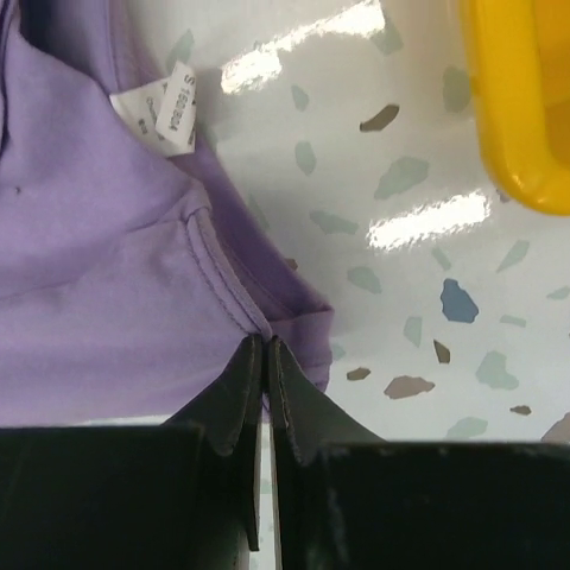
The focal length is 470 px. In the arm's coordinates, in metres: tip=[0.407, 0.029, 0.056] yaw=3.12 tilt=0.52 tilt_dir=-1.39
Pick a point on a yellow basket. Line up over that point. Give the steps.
Yellow basket: at (553, 64)
Where the gripper would land: (271, 324)
Gap right in the picture ≈ 0.087 m
Gap up in the picture ≈ 0.085 m
Picture right, in the arm's axes = (cos(yaw), sin(yaw)) = (cos(3.12), sin(3.12)) = (-1.000, 0.022)
Picture up, in the arm's axes = (-sin(yaw), cos(yaw)) = (-0.022, -1.000)
Move = gap right × picture right + gap up × picture up = 0.087 × (-1.000, 0.022) + 0.085 × (-0.022, -1.000) = (-0.089, -0.083) m
Target = tip + move = (0.407, 0.029) + (-0.089, -0.083) = (0.318, -0.054) m
Distance to move = √((-0.089)² + (-0.083)²) = 0.122 m
Lined up to begin with (within 0.02 m)? 0.122 ≥ 0.02, so no
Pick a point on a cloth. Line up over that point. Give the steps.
Cloth: at (74, 276)
Where the gripper would land: (271, 324)
Gap right in the picture ≈ -0.077 m
Gap up in the picture ≈ 0.012 m
Picture right, in the arm's axes = (cos(yaw), sin(yaw)) = (cos(3.12), sin(3.12)) = (-1.000, 0.022)
Picture up, in the arm's axes = (-sin(yaw), cos(yaw)) = (-0.022, -1.000)
Move = gap right × picture right + gap up × picture up = -0.077 × (-1.000, 0.022) + 0.012 × (-0.022, -1.000) = (0.077, -0.014) m
Target = tip + move = (0.407, 0.029) + (0.077, -0.014) = (0.484, 0.015) m
Distance to move = √(0.077² + (-0.014)²) = 0.078 m
Lined up to begin with (within 0.02 m)? 0.078 ≥ 0.02, so no
